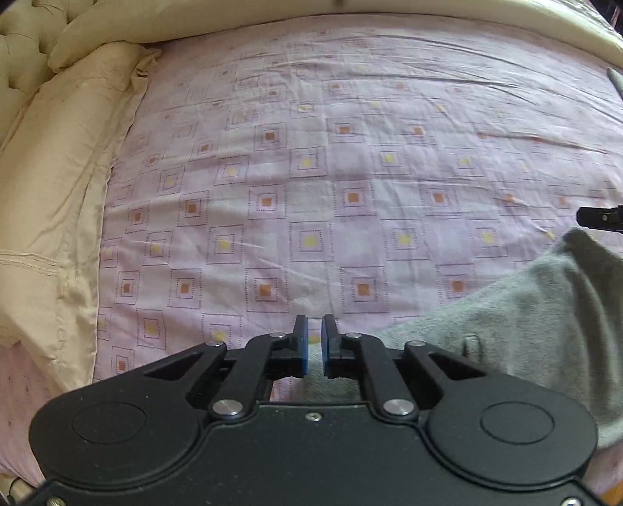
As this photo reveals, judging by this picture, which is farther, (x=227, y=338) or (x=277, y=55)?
(x=277, y=55)

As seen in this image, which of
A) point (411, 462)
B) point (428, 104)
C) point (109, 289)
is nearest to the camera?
point (411, 462)

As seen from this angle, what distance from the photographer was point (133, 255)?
27.8 centimetres

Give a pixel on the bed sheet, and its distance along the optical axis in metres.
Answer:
(350, 175), 0.272 metres

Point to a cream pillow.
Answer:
[50,194]

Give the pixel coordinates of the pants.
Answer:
[525,311]

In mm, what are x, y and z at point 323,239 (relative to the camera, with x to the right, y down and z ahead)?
(8, -13, 253)

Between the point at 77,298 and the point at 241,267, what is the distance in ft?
0.735

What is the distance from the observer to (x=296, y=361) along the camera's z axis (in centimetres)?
9.9

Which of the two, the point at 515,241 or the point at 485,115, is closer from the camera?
the point at 515,241

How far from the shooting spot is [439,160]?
268 millimetres

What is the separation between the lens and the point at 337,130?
0.295 metres

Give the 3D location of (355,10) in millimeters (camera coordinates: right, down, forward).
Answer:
(78, -462, 401)

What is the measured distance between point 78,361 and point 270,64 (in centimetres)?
47.3

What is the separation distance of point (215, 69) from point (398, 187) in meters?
0.360

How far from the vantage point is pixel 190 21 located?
15.43 inches

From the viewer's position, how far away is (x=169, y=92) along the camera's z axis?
0.382 metres

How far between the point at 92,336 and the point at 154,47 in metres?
0.583

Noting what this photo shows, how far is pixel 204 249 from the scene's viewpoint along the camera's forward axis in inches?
10.45

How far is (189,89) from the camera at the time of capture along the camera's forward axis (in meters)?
0.374
